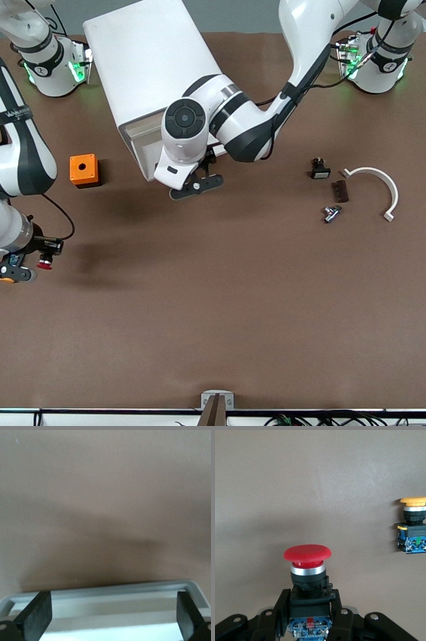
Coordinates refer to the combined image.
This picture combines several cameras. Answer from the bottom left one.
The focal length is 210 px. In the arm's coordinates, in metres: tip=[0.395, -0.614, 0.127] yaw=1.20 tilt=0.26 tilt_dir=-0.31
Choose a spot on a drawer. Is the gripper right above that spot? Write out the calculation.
Drawer: at (115, 600)
Where the gripper would land: (118, 534)
Gap right in the image ≈ -0.007 m
Gap up in the image ≈ -0.092 m
Image right, in the arm's axes = (cos(yaw), sin(yaw)) = (cos(1.20), sin(1.20)) = (0.362, 0.932)
Image up, in the arm's axes = (-sin(yaw), cos(yaw)) = (-0.932, 0.362)
Move = gap right × image right + gap up × image up = -0.007 × (0.362, 0.932) + (-0.092) × (-0.932, 0.362) = (0.083, -0.040) m
New position = tip + move = (0.395, -0.614) + (0.083, -0.040) = (0.478, -0.654) m
Distance to move = √(0.083² + (-0.040)²) = 0.092 m
Lined up (within 0.02 m)? 0.092 ≥ 0.02, so no
